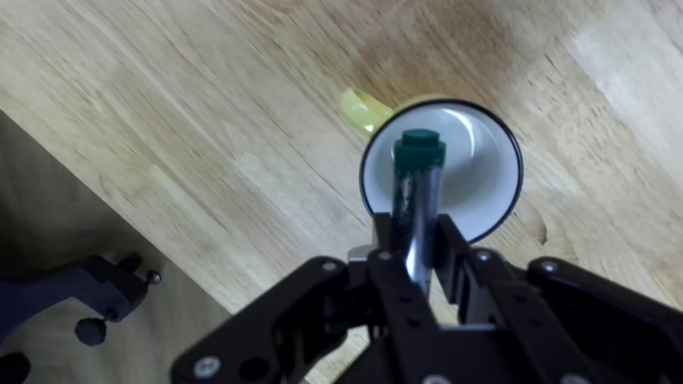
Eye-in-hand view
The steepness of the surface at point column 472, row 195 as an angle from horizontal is 85°.
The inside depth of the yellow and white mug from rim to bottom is 7.6 centimeters.
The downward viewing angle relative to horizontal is 69°.
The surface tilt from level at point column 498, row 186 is 79°.
